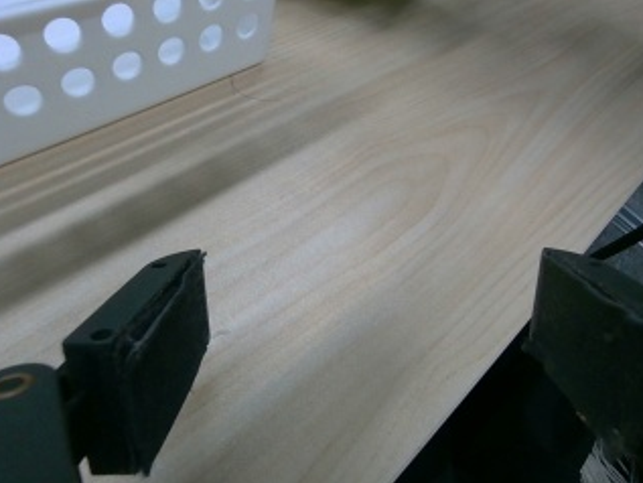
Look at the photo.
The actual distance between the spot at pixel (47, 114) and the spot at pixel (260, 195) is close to 65 millimetres.
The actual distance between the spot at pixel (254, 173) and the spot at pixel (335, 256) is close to 40 millimetres.
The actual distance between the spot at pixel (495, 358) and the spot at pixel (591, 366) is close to 58 millimetres.
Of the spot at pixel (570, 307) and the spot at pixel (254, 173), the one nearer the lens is the spot at pixel (570, 307).
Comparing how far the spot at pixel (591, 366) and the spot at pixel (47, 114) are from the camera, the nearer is the spot at pixel (591, 366).
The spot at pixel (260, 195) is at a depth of 144 millimetres.
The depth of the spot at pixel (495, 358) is 130 millimetres.
